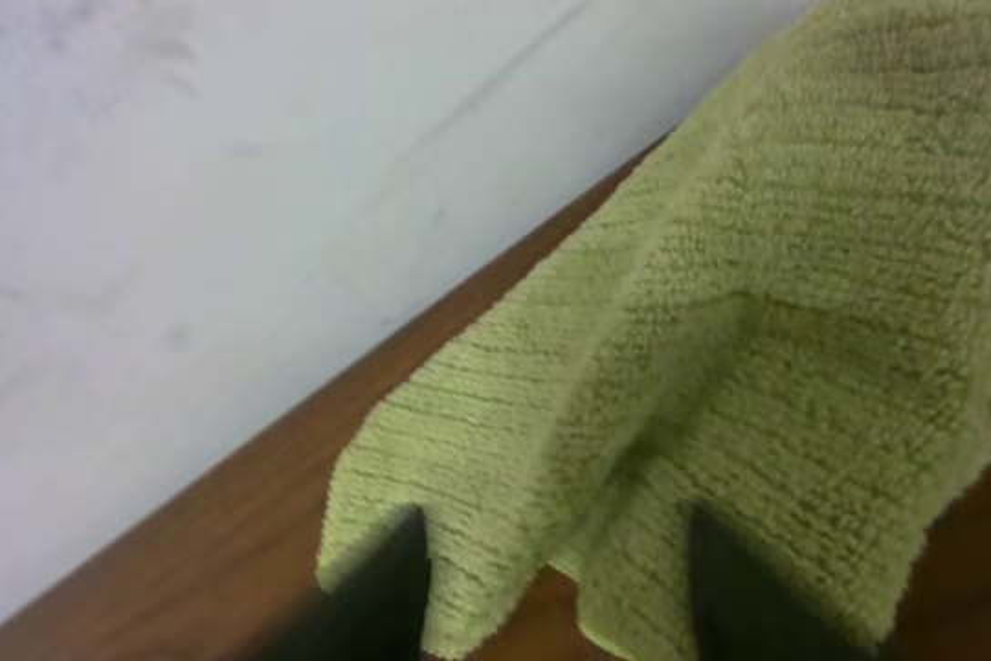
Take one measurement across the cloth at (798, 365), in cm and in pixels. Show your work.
Physical size: about 10.1 cm
Edges: (626, 182), (937, 512)
Size in the image = sqrt((937 - 626)^2 + (512 - 182)^2) = 453 px
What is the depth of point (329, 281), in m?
0.207
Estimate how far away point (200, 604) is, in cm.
21.5
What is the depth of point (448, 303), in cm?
22.2
